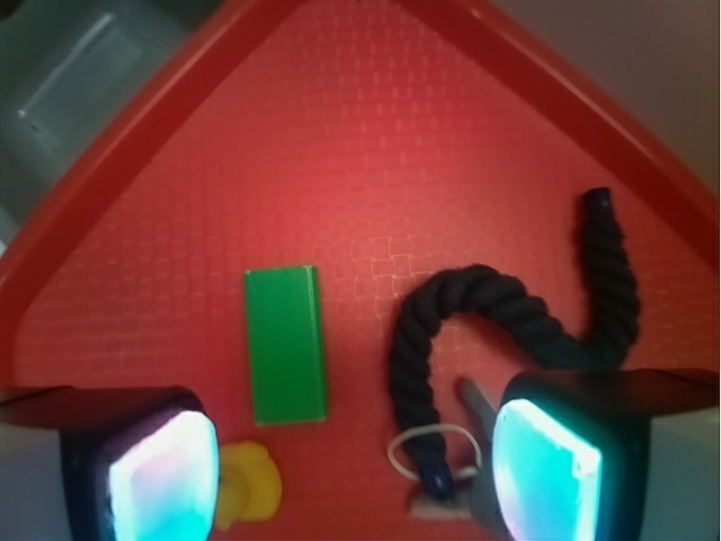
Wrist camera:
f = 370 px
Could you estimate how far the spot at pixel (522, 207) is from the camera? 17.1 cm
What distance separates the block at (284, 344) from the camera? 15.1 cm
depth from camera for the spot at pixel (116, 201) 17.1 cm
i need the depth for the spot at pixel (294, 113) 17.5 cm
